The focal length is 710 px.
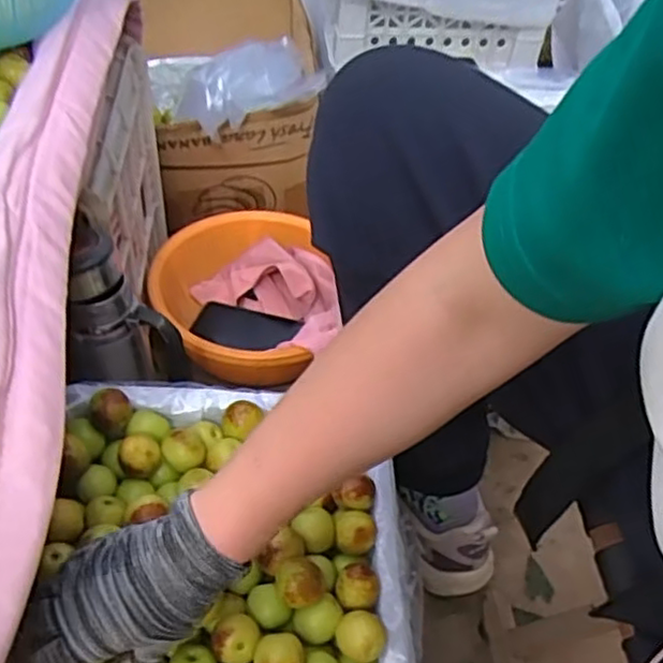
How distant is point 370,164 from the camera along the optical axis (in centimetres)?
52.4

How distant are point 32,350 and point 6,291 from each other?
46 mm

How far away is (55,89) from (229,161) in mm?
424

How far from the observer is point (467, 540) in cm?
67.5

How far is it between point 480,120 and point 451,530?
381 millimetres

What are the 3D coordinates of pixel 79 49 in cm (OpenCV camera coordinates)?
(-22.0, -24.0, 63.7)

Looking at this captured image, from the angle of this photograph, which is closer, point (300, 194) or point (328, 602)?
point (328, 602)

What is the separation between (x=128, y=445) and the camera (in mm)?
531

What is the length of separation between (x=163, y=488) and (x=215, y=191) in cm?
61.1

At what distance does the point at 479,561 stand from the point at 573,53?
955mm

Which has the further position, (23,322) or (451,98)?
(451,98)

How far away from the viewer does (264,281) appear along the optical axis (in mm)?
966

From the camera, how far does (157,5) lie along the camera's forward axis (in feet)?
4.248

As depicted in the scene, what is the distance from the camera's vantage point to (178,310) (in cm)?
97.9

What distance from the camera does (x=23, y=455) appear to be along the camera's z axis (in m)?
0.384

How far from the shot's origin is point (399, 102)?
1.738 ft

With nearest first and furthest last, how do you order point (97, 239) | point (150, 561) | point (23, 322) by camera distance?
point (150, 561) < point (23, 322) < point (97, 239)

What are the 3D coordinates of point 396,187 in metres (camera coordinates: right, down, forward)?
(0.044, -0.099, 0.518)

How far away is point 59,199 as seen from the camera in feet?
1.743

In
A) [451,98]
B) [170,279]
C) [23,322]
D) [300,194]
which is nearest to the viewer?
[23,322]

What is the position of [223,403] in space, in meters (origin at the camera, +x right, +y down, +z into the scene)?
(-0.093, 0.063, 0.590)

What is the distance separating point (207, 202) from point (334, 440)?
761mm

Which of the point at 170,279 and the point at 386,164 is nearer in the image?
the point at 386,164
